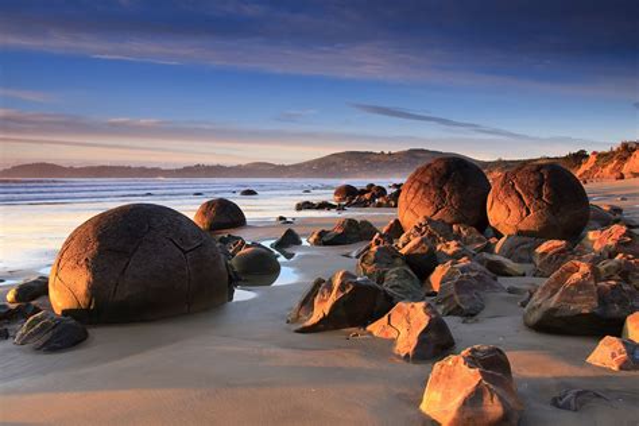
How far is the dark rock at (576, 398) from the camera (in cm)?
289.6
